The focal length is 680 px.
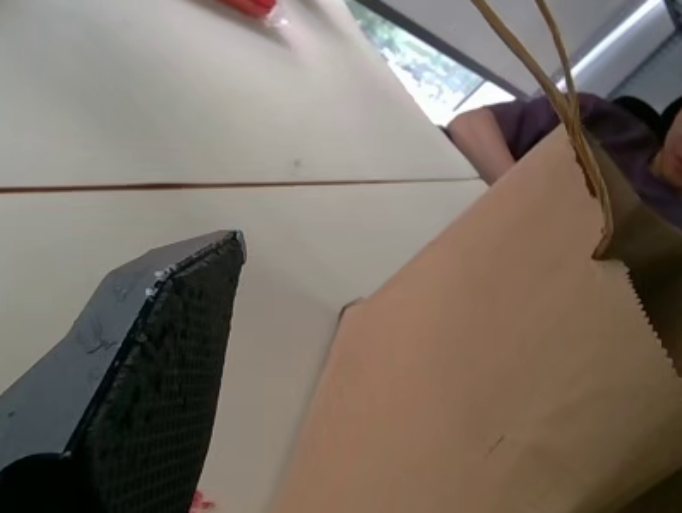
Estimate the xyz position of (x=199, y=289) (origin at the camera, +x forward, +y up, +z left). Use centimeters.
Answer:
(8.6, -0.4, 1.7)

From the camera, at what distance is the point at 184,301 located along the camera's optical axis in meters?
0.080

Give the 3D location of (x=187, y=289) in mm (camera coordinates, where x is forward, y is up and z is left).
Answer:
(81, -4, 18)

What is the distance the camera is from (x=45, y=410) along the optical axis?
0.206 feet

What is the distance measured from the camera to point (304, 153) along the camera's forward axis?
0.463 meters

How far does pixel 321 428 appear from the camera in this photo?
0.861 feet

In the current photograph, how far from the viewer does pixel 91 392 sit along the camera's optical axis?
0.208 feet

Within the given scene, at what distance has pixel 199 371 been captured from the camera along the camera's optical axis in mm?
85

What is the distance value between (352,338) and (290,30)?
1.352 ft

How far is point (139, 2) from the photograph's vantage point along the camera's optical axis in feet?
1.419

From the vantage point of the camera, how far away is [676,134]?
1.080 m

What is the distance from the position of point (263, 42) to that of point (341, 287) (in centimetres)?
27.0

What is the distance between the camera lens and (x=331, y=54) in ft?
2.250

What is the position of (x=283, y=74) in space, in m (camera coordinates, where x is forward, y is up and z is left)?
(0.539, 0.146, 0.045)

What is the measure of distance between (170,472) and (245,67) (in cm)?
44.9

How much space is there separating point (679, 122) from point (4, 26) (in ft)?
3.471
